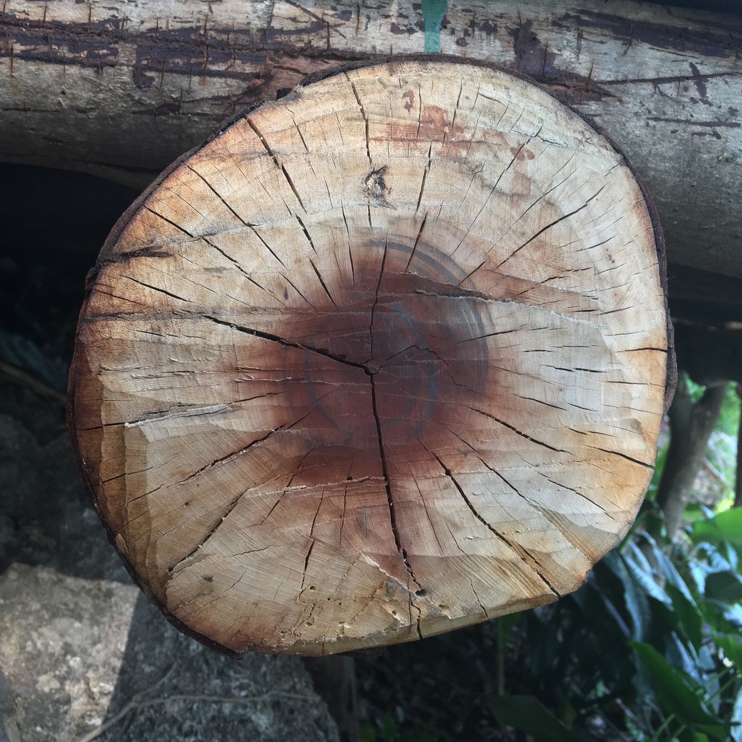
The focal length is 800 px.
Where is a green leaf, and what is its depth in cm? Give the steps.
Position in the image: (672, 687)
Endpoints: (633, 642), (702, 724)
Span in pixels = √((702 - 633)² + (724 - 642)²) = 107 px
Physical span ≈ 11.5 cm
Depth = focal length · physical span / span in pixels = 800 · 11.5 / 107 = 86.0 cm
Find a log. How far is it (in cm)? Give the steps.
Position in the image: (376, 363)
Endpoints: (131, 568), (621, 154)
Span in pixels = √((621 - 131)² + (568 - 154)²) = 641 px
Physical span ≈ 43.0 cm
Depth = focal length · physical span / span in pixels = 800 · 43.0 / 641 = 53.7 cm
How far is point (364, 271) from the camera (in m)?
0.539
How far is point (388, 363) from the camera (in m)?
0.532
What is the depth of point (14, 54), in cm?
66.2
